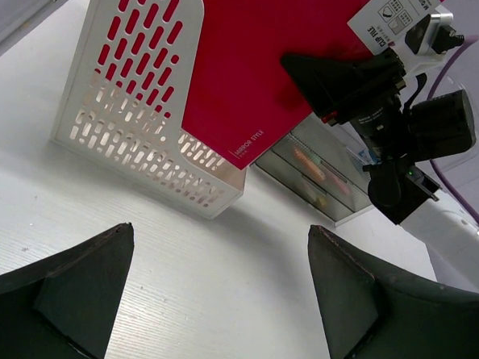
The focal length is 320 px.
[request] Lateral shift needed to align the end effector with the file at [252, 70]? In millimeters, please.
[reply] 29 right
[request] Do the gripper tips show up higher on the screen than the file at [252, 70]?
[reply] no
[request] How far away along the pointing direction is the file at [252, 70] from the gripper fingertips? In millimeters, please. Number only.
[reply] 248
